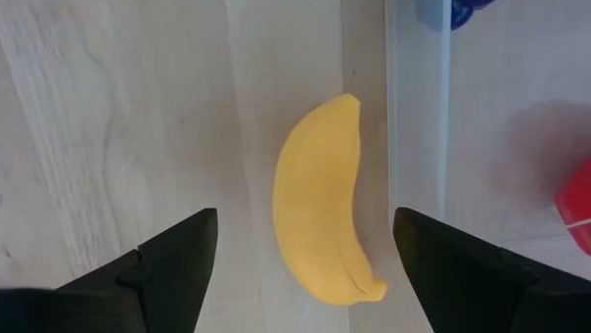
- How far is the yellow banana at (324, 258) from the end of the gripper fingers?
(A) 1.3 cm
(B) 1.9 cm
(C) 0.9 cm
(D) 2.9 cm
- (D) 2.9 cm
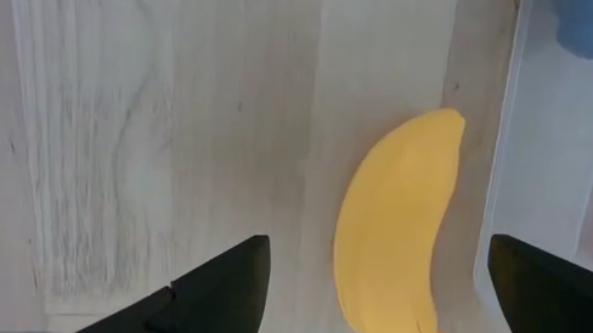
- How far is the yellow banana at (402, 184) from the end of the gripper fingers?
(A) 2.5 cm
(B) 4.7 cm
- (A) 2.5 cm
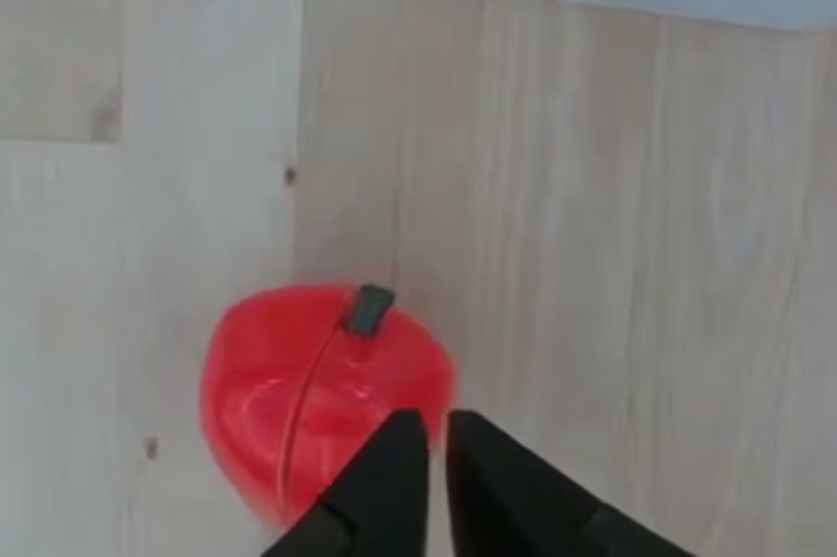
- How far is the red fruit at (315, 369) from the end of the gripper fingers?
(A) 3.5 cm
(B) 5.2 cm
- (B) 5.2 cm
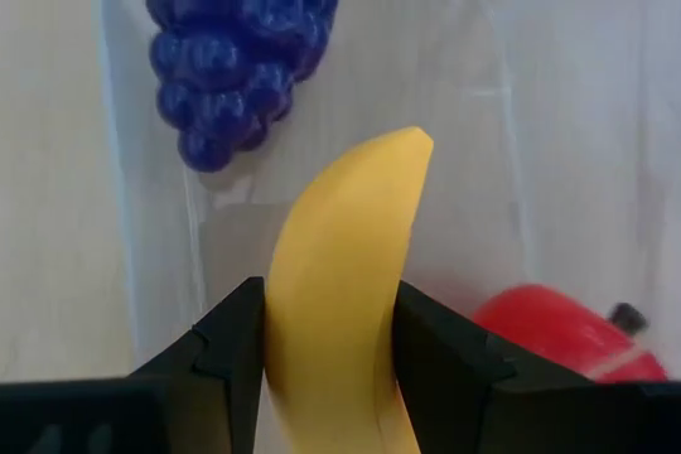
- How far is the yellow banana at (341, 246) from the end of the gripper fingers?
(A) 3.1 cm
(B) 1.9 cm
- (A) 3.1 cm
